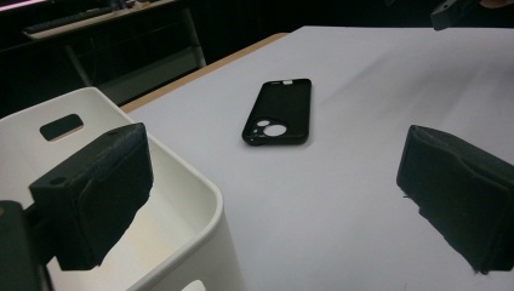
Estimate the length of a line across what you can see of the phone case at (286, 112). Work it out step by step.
Actual size ≈ 8.0 cm
Opposite edges: (251, 112), (309, 112)
Apparent size = 309 − 251 = 58 px
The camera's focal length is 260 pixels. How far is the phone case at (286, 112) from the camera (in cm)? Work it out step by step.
Depth = focal length × actual size ÷ apparent size = 260 × 8.0 ÷ 58 = 35.9 cm
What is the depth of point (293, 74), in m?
0.47
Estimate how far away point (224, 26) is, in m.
2.40
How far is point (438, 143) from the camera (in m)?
0.07
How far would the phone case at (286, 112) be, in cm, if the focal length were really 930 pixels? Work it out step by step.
Depth = focal length × actual size ÷ apparent size = 930 × 8.0 ÷ 58 = 128.3 cm
